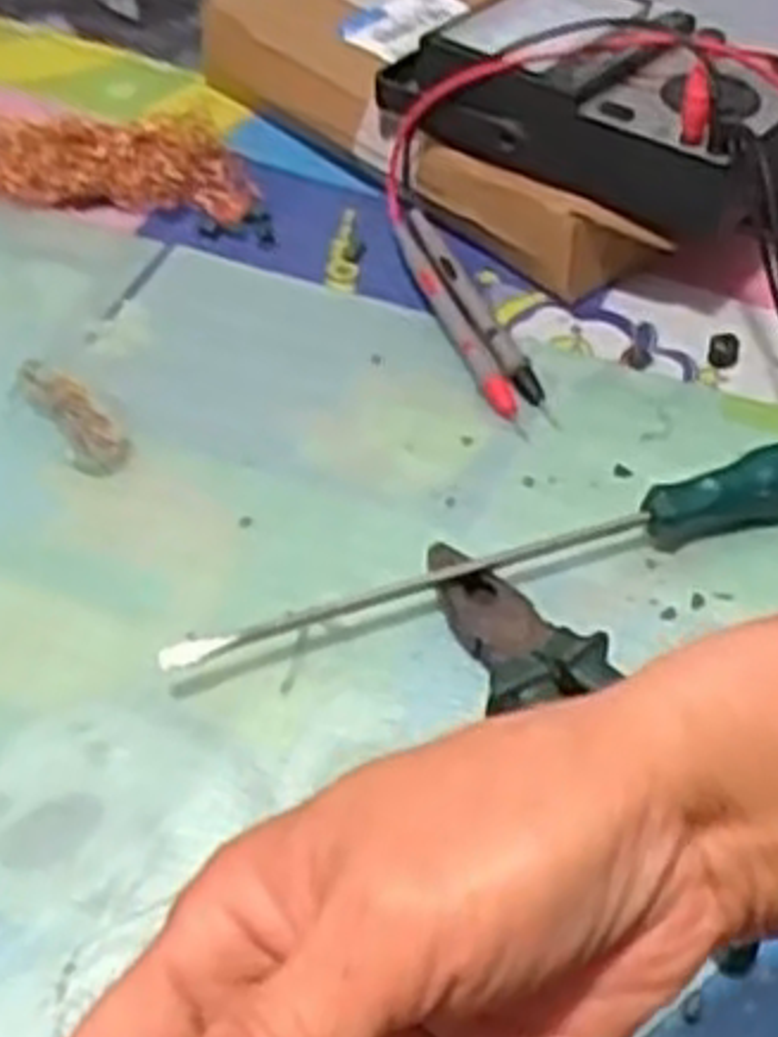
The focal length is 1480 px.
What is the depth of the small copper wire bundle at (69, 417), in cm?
61.8
